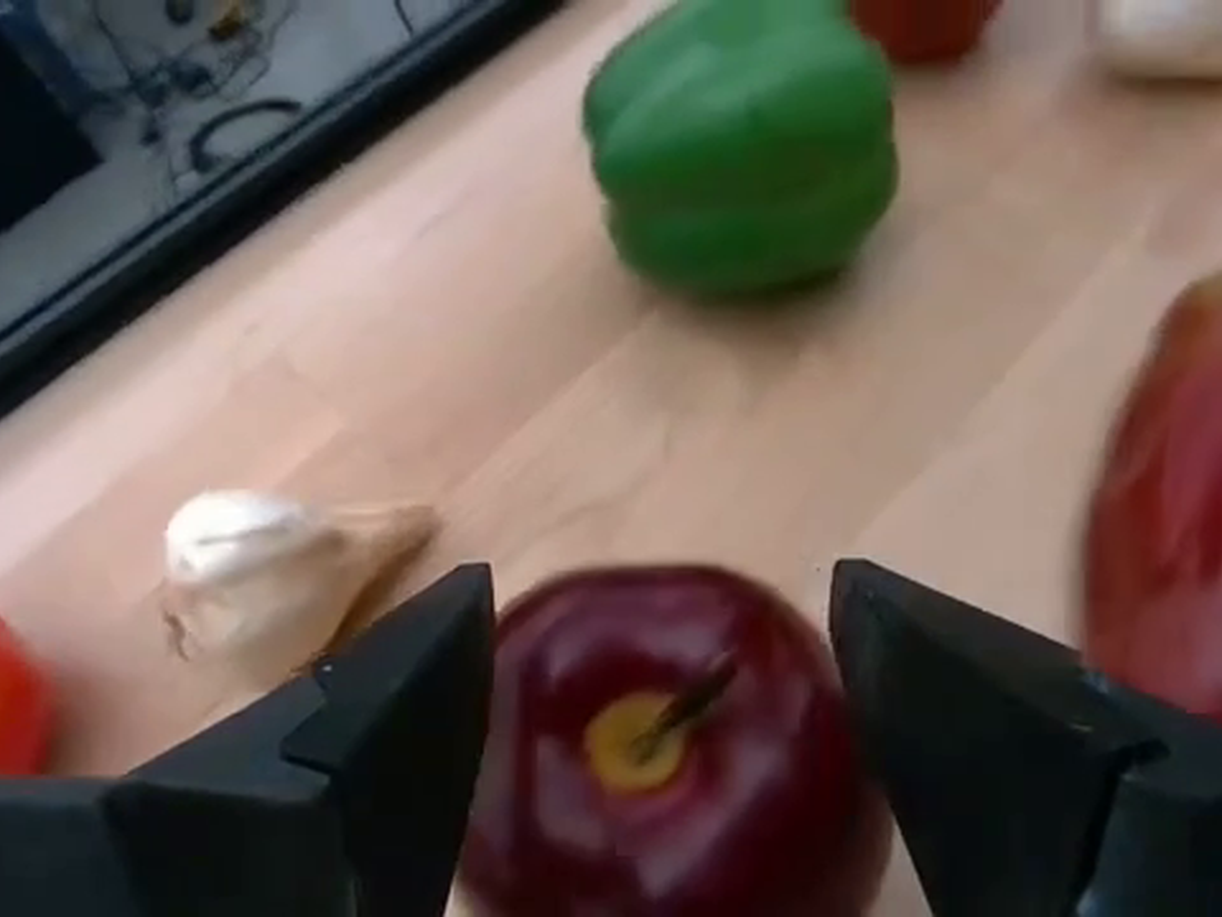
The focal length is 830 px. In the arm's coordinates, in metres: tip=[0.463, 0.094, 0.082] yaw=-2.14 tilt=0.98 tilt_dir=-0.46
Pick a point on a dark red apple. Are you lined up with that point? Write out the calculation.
Dark red apple: at (665, 765)
Going straight down, the gripper lands at: (663, 640)
Offset right in the image ≈ -0.001 m
Offset up in the image ≈ -0.017 m
Image right, in the arm's axes = (cos(yaw), sin(yaw)) = (cos(-2.14), sin(-2.14)) = (-0.539, -0.842)
Image up, in the arm's axes = (-sin(yaw), cos(yaw)) = (0.842, -0.539)
Move = offset right × image right + offset up × image up = -0.001 × (-0.539, -0.842) + (-0.017) × (0.842, -0.539) = (-0.014, 0.010) m
New position = tip + move = (0.463, 0.094) + (-0.014, 0.010) = (0.449, 0.104) m
Distance to move = √((-0.014)² + 0.010²) = 0.017 m
Lined up (within 0.02 m)? 0.017 < 0.02, so yes
